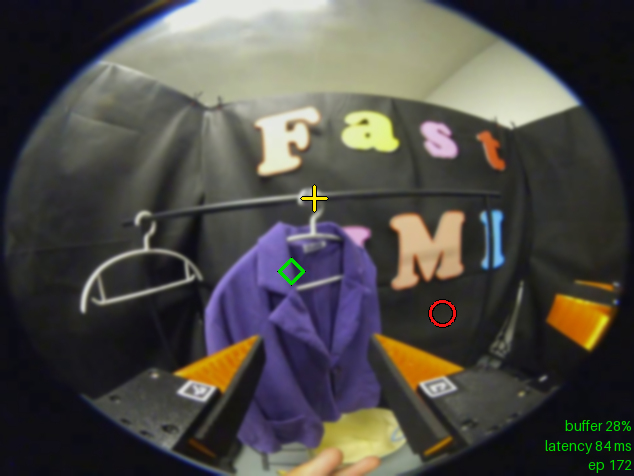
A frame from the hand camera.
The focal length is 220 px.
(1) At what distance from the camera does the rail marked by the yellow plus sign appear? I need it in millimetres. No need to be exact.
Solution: 356 mm
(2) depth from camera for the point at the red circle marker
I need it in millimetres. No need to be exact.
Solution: 655 mm
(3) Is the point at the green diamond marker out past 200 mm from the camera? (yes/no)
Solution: Yes
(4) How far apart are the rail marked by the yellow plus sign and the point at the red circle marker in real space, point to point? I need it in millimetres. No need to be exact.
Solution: 692 mm
